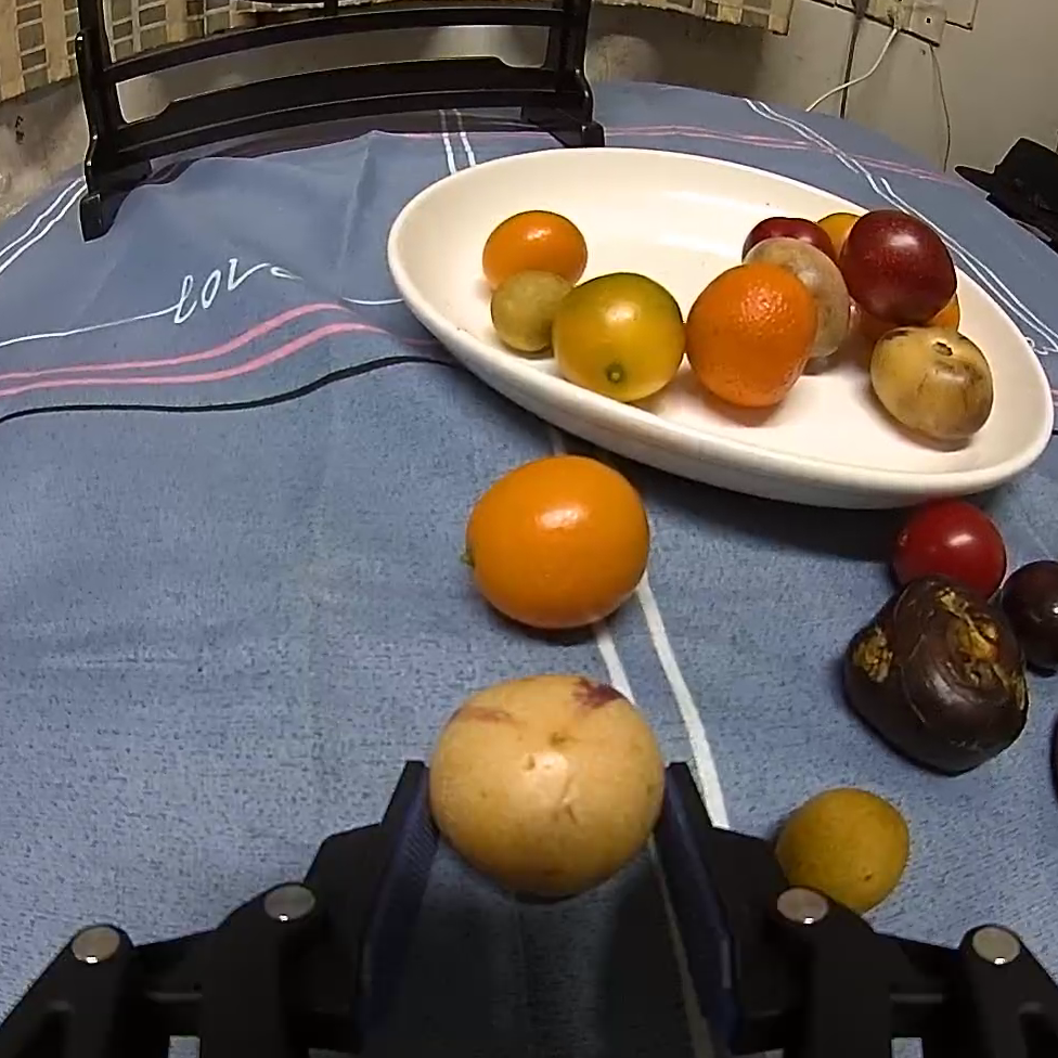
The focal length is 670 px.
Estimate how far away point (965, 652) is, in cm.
12.5
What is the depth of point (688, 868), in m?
0.09
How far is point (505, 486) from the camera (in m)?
0.13
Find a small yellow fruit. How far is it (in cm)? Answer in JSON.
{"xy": [847, 838], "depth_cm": 10.4}
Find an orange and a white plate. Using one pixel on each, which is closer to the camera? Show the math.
Orange: pixel (557, 540), depth ≈ 12.9 cm
White plate: pixel (666, 217), depth ≈ 27.9 cm
Comparison: 12.9 < 27.9
Closer: orange
